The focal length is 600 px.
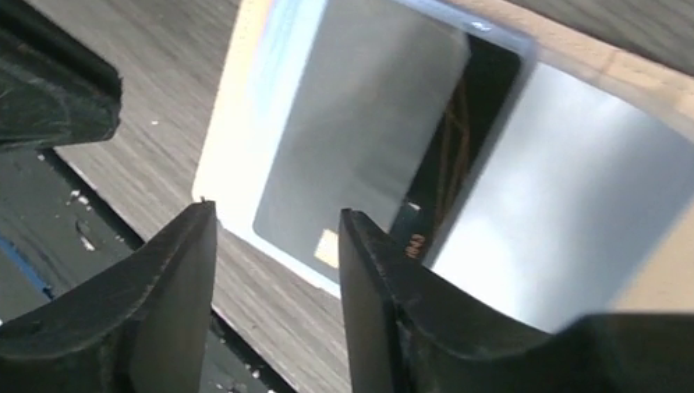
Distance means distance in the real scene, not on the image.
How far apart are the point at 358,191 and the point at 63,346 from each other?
0.12 metres

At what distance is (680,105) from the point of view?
0.467 ft

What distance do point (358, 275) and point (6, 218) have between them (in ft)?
0.76

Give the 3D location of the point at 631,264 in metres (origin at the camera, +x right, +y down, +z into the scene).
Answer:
(0.071, 0.017, 0.160)

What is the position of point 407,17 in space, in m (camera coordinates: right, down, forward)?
(0.015, -0.046, 0.155)

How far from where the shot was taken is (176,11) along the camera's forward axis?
19.7 cm

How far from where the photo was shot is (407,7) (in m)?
0.15

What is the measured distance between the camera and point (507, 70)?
15.2cm

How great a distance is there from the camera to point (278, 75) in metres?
0.18

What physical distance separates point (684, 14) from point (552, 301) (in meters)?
0.08

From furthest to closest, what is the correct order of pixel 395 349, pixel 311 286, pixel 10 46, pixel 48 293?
pixel 48 293
pixel 311 286
pixel 10 46
pixel 395 349

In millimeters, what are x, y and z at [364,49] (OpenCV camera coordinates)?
(4, -40, 163)

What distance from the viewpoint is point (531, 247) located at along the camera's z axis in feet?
0.54

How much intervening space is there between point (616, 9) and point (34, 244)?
251 millimetres

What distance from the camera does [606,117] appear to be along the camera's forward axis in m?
0.15

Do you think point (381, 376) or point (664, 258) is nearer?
point (381, 376)

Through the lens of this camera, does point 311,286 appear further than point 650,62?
Yes

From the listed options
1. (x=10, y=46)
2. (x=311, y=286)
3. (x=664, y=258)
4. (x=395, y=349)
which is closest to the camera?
(x=395, y=349)

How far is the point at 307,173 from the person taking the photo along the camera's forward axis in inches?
7.27

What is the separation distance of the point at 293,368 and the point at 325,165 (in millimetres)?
84

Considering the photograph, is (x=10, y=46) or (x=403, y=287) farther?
(x=10, y=46)

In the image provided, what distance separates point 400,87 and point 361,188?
3.3cm

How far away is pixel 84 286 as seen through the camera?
0.303ft
